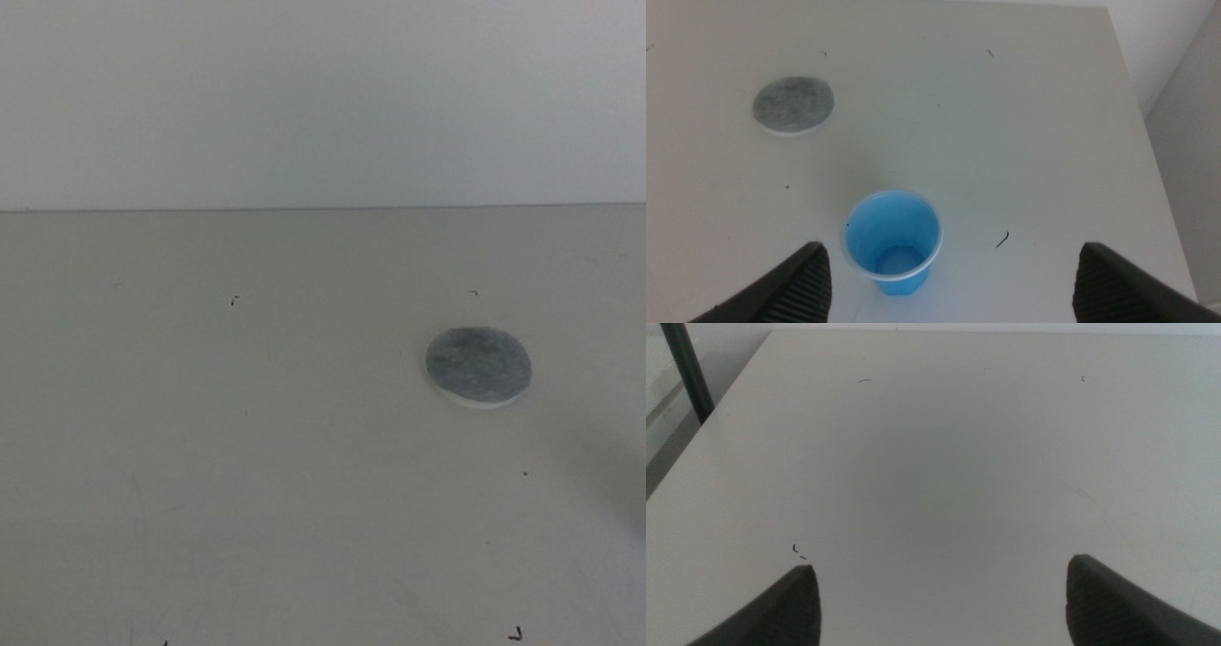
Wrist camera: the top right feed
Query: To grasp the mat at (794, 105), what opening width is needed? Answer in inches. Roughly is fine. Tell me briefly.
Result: The mat at (794, 105) is roughly 4 inches across.
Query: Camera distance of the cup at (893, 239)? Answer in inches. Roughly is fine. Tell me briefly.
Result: In this image, the depth of the cup at (893, 239) is roughly 14 inches.
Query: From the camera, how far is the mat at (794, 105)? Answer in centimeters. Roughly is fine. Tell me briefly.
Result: Looking through the camera, the mat at (794, 105) is about 45 centimeters away.
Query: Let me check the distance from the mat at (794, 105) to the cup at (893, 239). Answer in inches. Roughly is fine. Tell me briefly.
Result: Measured point to point, the mat at (794, 105) and the cup at (893, 239) are 8 inches apart.
